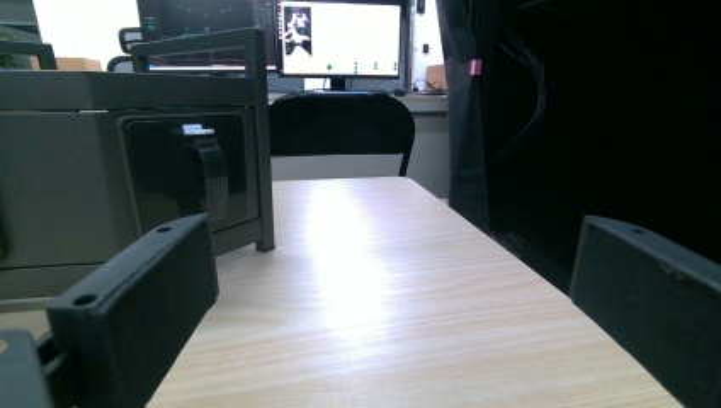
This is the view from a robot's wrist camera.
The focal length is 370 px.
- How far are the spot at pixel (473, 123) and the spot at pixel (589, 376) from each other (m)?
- ~1.27 m
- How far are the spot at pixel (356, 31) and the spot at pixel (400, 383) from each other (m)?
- ~1.88 m
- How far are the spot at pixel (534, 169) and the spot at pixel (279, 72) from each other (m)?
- ~1.26 m
